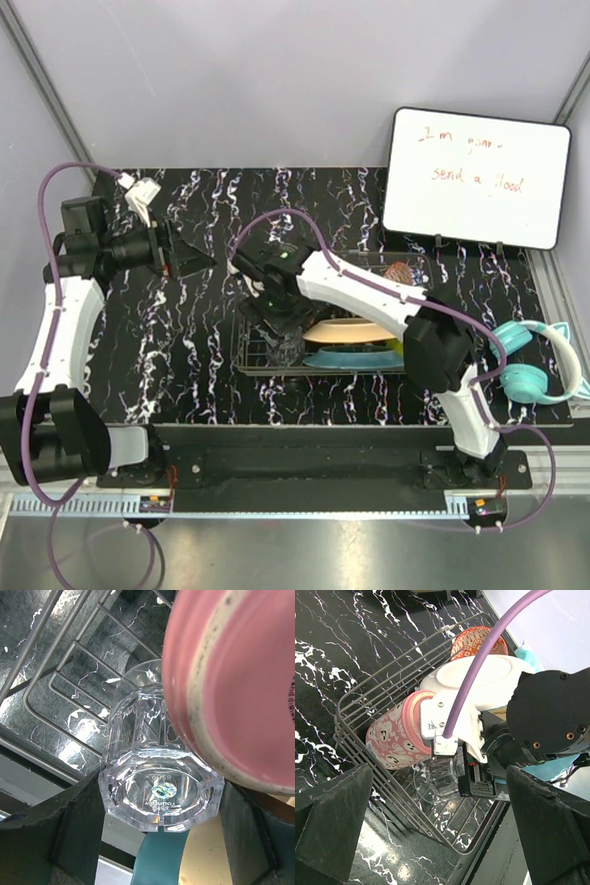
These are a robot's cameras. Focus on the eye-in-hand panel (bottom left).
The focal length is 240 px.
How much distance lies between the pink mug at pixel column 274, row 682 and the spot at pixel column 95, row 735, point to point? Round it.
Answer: About 22 cm, straight-line.
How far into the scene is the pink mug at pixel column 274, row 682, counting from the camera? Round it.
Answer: That's 5 cm.
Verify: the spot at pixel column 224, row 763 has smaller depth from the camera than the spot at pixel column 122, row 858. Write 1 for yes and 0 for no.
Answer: 1
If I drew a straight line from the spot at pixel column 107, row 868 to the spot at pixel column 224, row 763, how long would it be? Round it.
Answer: About 45 cm, straight-line.
